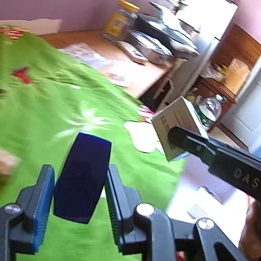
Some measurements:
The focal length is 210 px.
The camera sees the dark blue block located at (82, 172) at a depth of 10.3 centimeters.
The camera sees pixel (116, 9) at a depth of 62.9 centimeters.
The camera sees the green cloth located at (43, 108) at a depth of 23.2 centimeters.
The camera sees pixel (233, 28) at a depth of 198.7 centimeters.
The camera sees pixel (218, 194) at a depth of 55.1 centimeters.
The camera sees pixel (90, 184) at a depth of 10.4 centimeters.
